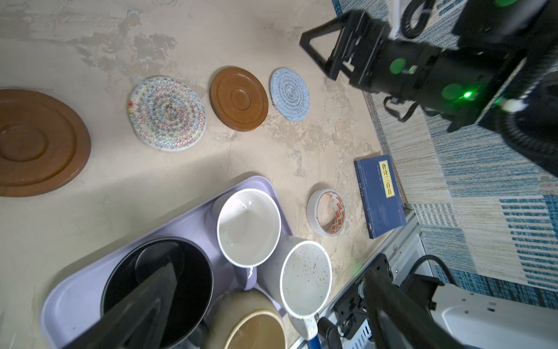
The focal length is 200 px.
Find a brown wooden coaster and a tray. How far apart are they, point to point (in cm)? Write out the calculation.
Brown wooden coaster: at (45, 142), depth ≈ 22.0 cm
Tray: at (70, 313), depth ≈ 21.3 cm
Offset in the image plane ≈ 18.0 cm
Depth offset = 22.0 − 21.3 = 0.7 cm
Total distance = √(offset in the image plane² + depth offset²) = √(18.0² + 0.7²) = 18.0 cm
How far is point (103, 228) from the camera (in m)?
0.24
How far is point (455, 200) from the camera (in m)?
0.51
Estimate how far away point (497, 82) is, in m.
0.18
